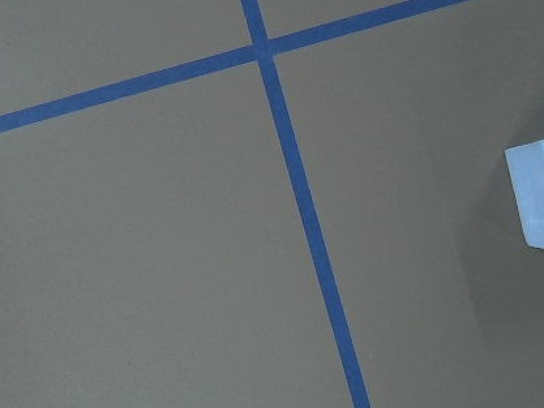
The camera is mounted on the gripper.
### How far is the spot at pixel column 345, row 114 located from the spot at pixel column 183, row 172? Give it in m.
0.108 m

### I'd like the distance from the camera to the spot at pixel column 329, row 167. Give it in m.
0.378 m

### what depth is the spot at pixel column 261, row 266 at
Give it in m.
0.381 m

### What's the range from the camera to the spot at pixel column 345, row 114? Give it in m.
0.377 m

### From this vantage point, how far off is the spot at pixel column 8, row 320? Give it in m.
0.390 m

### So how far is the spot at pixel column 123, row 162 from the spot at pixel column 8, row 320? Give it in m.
0.124 m

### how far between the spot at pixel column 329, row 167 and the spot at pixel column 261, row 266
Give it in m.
0.075 m

